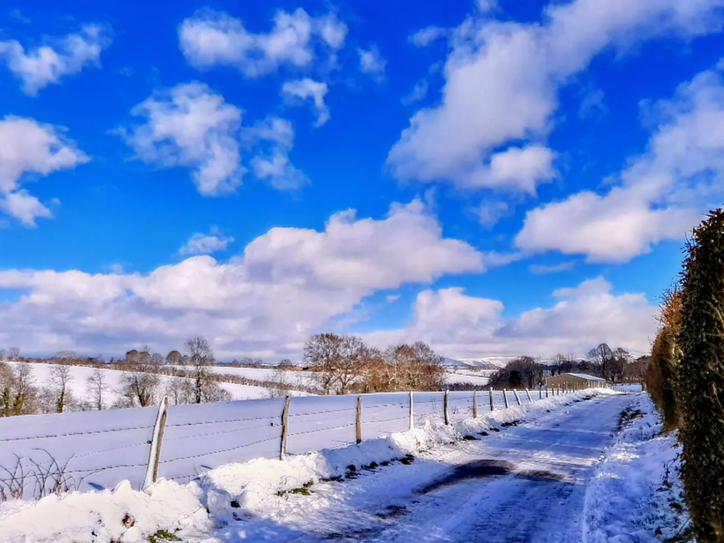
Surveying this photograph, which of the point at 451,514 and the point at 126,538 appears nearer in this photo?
the point at 126,538

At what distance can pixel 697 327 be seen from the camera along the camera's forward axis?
451 cm

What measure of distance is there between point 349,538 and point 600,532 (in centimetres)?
337

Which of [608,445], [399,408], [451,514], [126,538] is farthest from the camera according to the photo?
[399,408]

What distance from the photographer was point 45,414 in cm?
5387

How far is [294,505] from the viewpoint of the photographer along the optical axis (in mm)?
7984

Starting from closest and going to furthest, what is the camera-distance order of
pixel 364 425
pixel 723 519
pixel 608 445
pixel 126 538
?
pixel 723 519
pixel 126 538
pixel 608 445
pixel 364 425

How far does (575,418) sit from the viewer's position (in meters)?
27.1

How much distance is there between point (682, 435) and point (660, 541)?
1.64 meters

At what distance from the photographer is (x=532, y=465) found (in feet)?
39.8

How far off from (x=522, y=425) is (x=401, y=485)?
15.2 meters

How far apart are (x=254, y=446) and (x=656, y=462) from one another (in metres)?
14.7

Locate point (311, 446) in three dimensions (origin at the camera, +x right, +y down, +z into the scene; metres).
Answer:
(-1.75, 6.17, 16.64)

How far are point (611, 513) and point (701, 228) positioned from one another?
15.5 feet

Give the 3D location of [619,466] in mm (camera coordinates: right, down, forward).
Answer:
(5593, 4233, 10083)

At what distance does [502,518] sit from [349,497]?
275cm

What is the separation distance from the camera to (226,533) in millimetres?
6494

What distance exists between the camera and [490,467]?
464 inches

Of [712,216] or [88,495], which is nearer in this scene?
[712,216]

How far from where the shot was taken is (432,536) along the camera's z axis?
6.50m

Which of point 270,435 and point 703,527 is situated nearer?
point 703,527

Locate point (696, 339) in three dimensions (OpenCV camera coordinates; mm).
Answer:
(3292, 668, 4556)

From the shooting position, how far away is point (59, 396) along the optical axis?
79.8m
